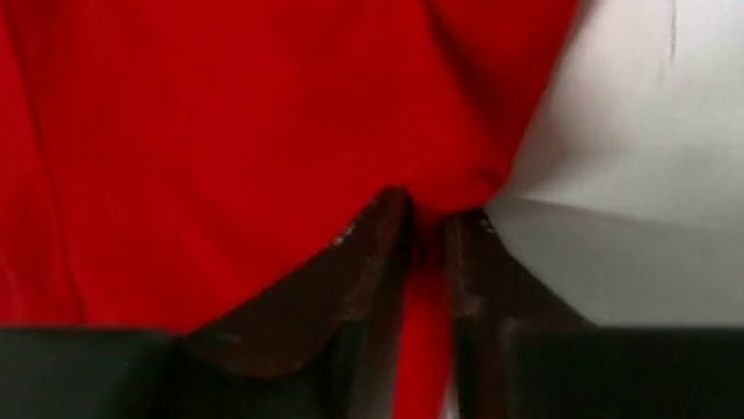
the cloth near (192, 6) less than 0.05 metres from the end effector fingertips -> Nope.
